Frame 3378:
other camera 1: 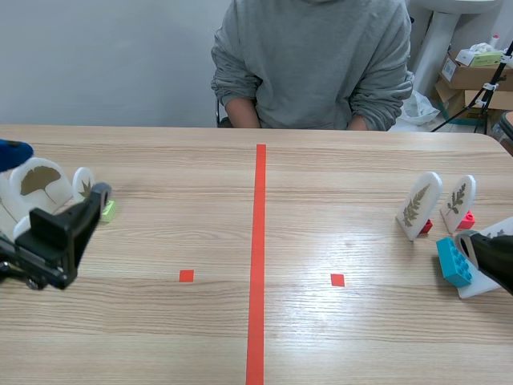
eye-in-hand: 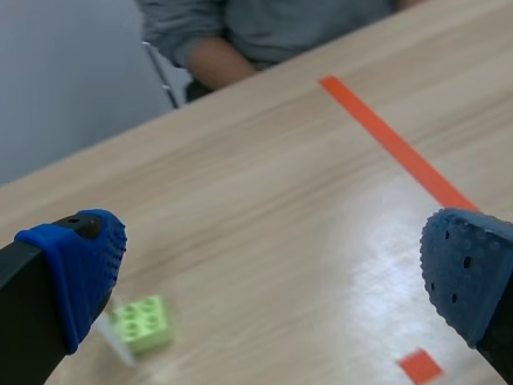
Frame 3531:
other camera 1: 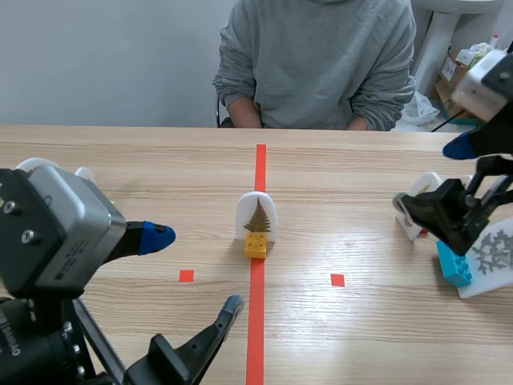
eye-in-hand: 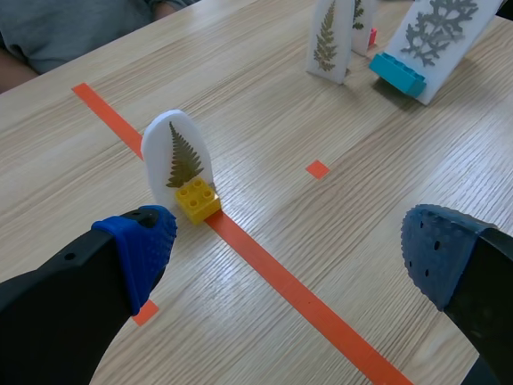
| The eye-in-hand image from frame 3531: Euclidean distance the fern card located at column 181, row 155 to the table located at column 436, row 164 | 263 mm |
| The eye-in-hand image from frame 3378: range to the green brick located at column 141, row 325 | 336 mm |
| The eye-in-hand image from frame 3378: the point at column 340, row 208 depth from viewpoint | 398 mm |
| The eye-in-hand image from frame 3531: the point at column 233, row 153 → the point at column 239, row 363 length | 218 mm |
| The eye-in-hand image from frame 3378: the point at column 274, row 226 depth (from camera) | 401 mm |
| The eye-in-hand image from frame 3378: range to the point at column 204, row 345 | 337 mm |
